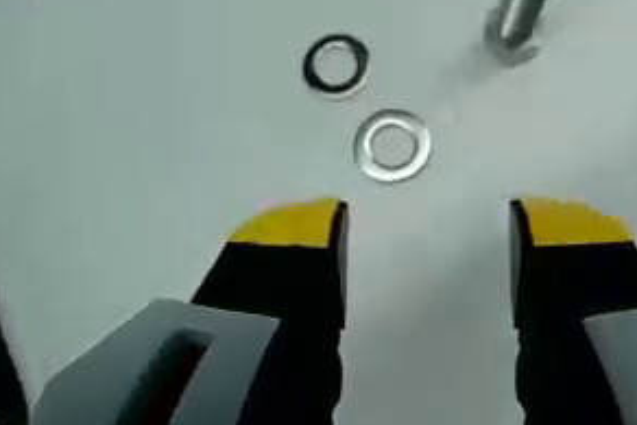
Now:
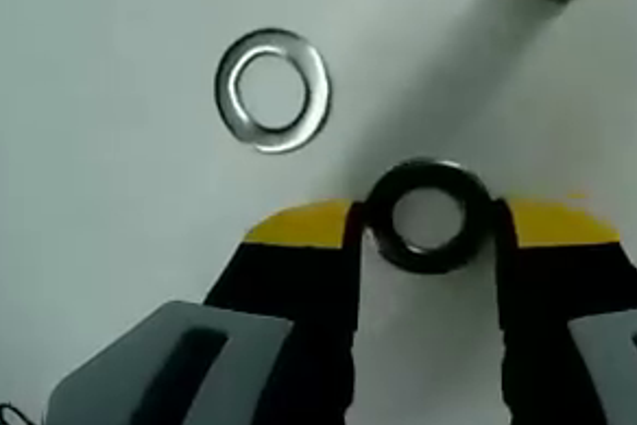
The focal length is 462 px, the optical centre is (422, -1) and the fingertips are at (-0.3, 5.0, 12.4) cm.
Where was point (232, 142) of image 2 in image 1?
[308, 92]
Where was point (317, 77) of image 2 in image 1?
[365, 66]
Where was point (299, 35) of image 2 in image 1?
[360, 43]
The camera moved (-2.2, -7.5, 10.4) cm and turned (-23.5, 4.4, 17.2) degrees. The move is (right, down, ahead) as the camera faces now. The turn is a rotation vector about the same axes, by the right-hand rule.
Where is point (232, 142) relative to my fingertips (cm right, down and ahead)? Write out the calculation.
In image 1: (308, 92)
Lens distortion: significant, but it mostly cancels in the depth
Corrected for the turn = (308, 92) rotated by (23.5, -4.4, -17.2) degrees = (276, -62)
Parallax in y = -62 − 142 = -204 px
Pixels from centre = -62 − (-1) = -61 px
Depth = (focal length × move down − pixels from centre × move ahead) / parallax = (462 × (-7.5) − (-61) × 10.4) / (-204) = (-3465 − (-634.4)) / (-204) = -2830.6 / (-204) = 13.9 cm
Right of the camera ≈ -6.3 cm
Down from the camera ≈ 4.8 cm
From the fingertips = (right, down, depth) − fingertips = (-6.3, 4.8, 13.9) − (-0.3, 5.0, 12.4) = (-6.0, -0.2, 1.5) cm
Is that point where the fingertips would close? no
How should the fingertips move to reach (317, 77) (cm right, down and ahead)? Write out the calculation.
In image 1: (365, 66)
Lens distortion: small
Corrected for the turn = (365, 66) rotated by (23.5, -4.4, -17.2) degrees = (321, -104)
Parallax in y = -104 − 77 = -181 px
Pixels from centre = -104 − (-1) = -103 px
Depth = (focal length × move down − pixels from centre × move ahead) / parallax = (462 × (-7.5) − (-103) × 10.4) / (-181) = (-3465 − (-1071.2)) / (-181) = -2393.8 / (-181) = 13.2 cm
Right of the camera = (x − centre x) × depth / focal length = (317 − 422) × 13.2 / 462 = -3.0 cm
Down from the camera = (y − centre y) × depth / focal length = (77 − (-1)) × 13.2 / 462 = 2.2 cm
From the fingertips = (right, down, depth) − fingertips = (-3.0, 2.2, 13.2) − (-0.3, 5.0, 12.4) = (-2.7, -2.8, 0.8) cm
Is that point where the fingertips would close? no
